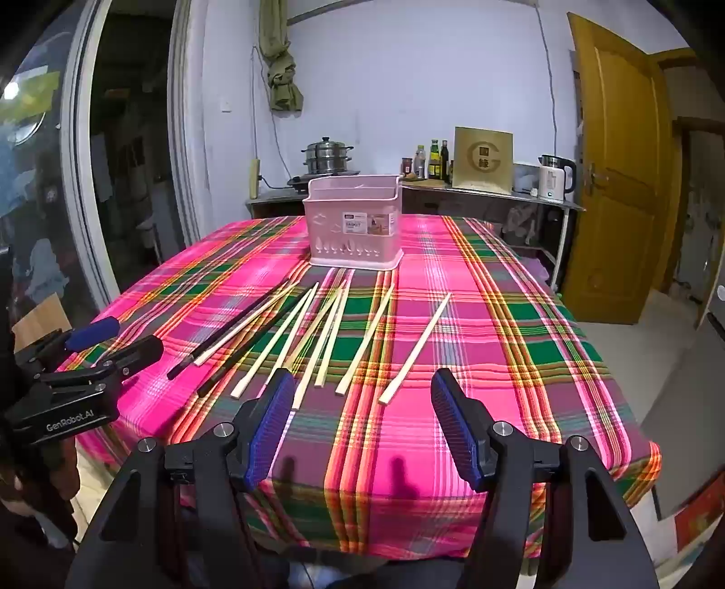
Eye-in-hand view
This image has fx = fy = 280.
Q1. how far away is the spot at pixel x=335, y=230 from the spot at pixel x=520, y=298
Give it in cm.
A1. They're about 28.7 cm apart.

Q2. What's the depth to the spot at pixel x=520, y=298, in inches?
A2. The depth is 12.9 in.

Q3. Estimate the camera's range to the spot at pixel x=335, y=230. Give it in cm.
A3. The camera is 41.6 cm from the spot at pixel x=335, y=230.

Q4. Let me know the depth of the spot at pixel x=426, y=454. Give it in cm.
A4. 16.5 cm from the camera.

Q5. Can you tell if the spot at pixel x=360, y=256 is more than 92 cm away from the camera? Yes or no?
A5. no

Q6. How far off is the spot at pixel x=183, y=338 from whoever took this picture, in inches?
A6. Somewhere near 11.4 in.

